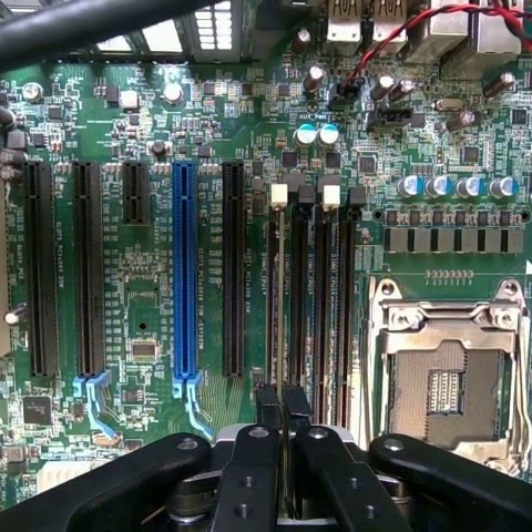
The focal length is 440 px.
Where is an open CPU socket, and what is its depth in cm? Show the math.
Location: (447, 381)
Edge pixels: (367, 376), (529, 377)
Size in the image = sqrt((529 - 367)^2 + (377 - 376)^2) = 162 px
True size ≈ 7.4 cm
Distance from the camera = focal length * true size / size in the image = 440 * 7.4 / 162 = 20.1 cm
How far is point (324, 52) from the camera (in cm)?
18.2
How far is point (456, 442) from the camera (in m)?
0.197
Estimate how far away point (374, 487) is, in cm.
8.4
